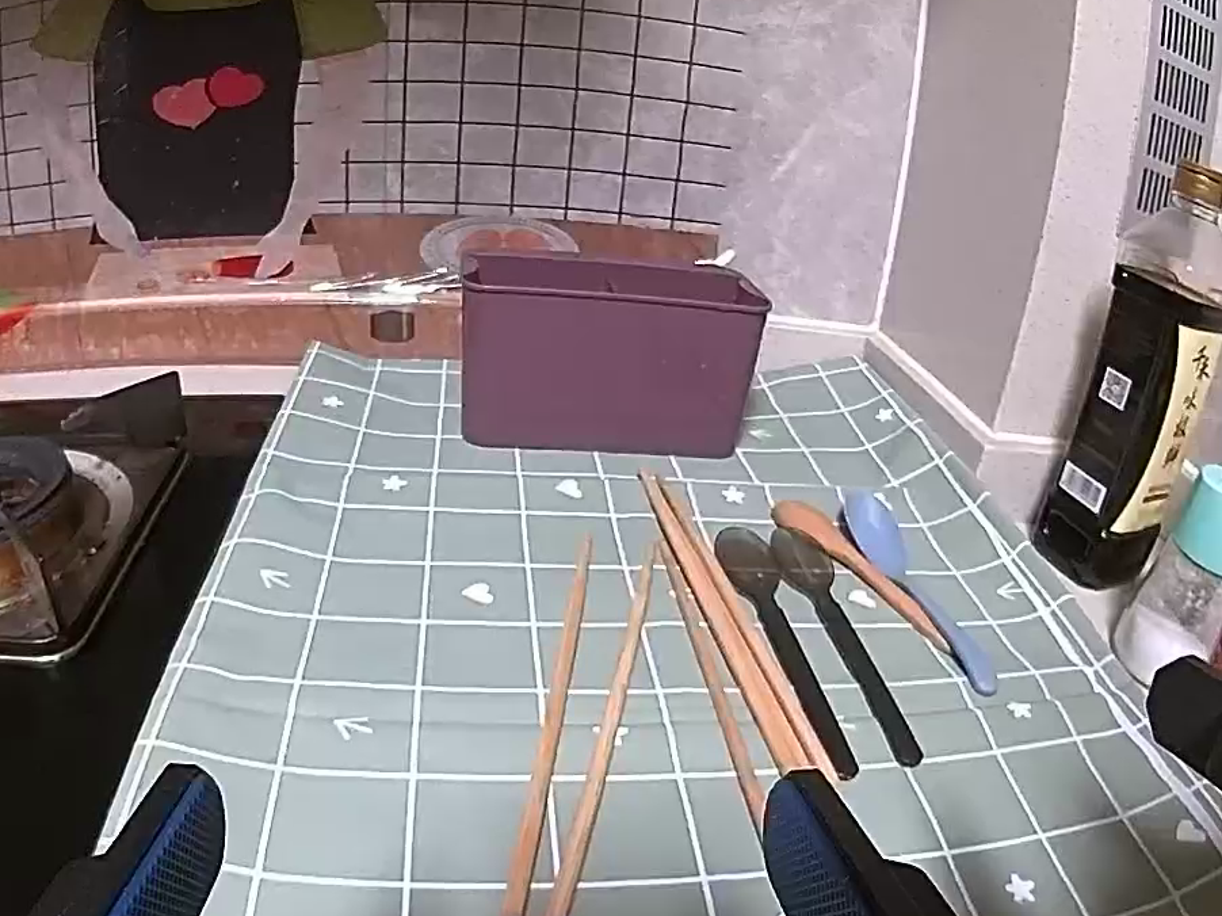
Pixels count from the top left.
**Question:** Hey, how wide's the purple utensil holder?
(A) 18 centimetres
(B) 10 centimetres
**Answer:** (A)

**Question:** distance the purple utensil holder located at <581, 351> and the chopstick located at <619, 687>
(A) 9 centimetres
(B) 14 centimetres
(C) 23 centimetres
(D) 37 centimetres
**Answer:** (C)

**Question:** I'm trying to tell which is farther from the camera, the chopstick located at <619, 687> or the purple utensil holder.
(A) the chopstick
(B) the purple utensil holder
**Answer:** (B)

